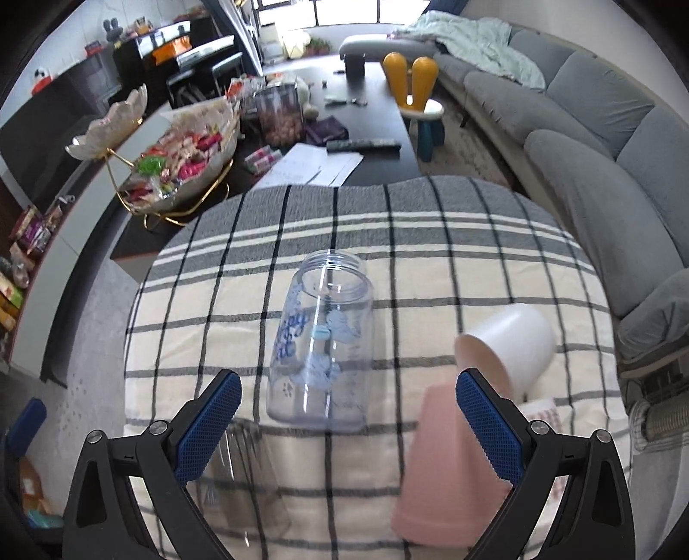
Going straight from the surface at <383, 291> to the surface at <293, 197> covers 6.5 inches.
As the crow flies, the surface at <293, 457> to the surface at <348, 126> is 26.2 inches.
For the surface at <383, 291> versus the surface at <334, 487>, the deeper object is the surface at <383, 291>.
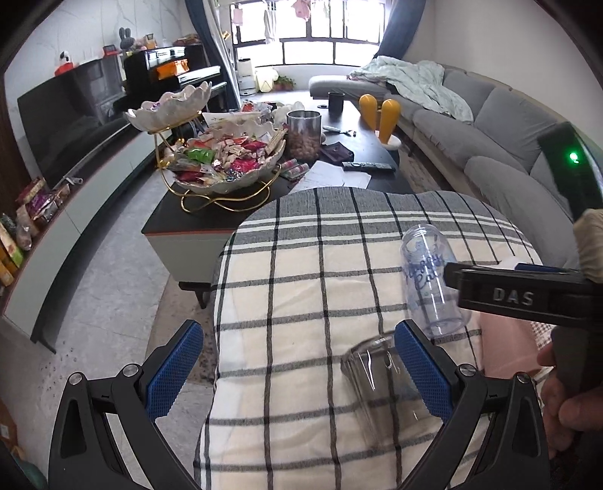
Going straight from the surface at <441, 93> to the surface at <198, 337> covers 87.6 inches.
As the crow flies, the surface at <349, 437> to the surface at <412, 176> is 60.1 inches.
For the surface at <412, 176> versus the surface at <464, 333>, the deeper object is the surface at <412, 176>.
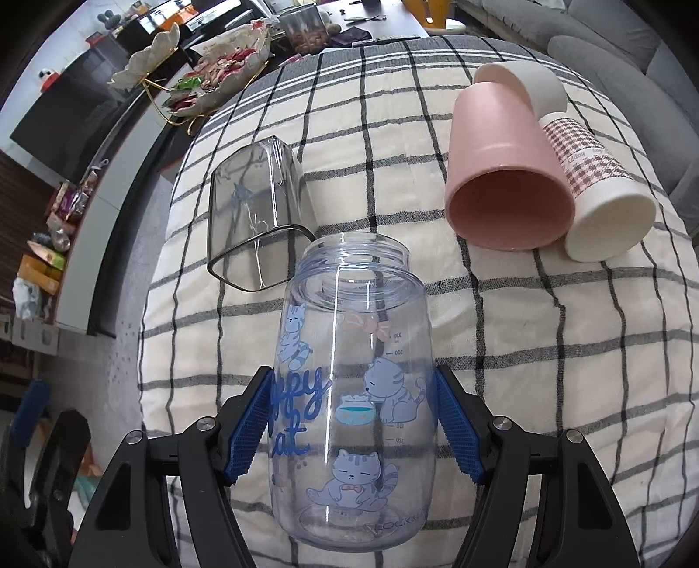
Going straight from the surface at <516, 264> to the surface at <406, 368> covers 4.4 inches.
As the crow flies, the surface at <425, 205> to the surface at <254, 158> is 4.7 inches.
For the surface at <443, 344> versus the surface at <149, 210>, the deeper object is the surface at <149, 210>.
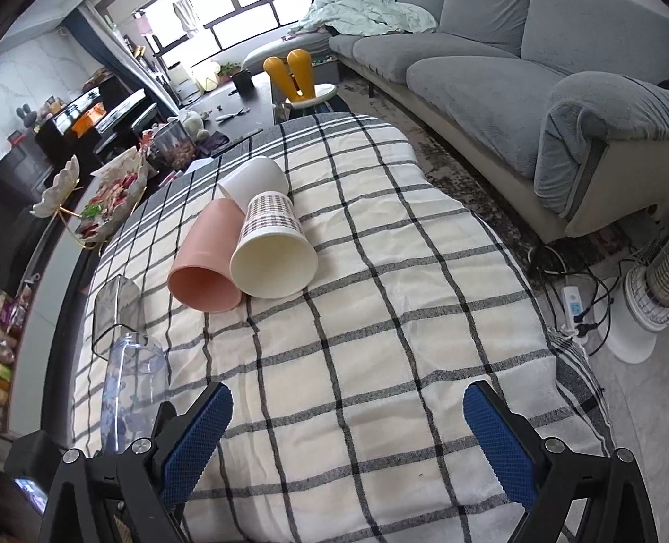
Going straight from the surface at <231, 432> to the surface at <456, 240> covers 10.1 inches.
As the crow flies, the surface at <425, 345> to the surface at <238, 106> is 45.9 inches.
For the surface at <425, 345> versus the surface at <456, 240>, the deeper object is the surface at <456, 240>.
